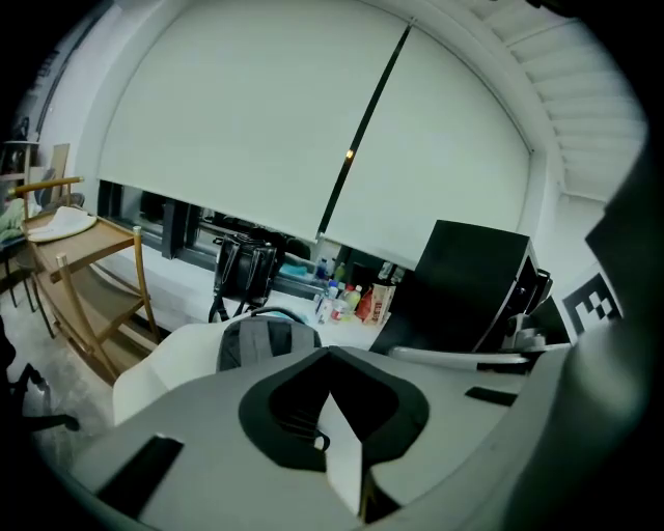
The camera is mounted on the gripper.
depth of point (346, 267) = 1210 mm
point (332, 338) camera range = 678 mm
depth to point (222, 185) = 572 mm
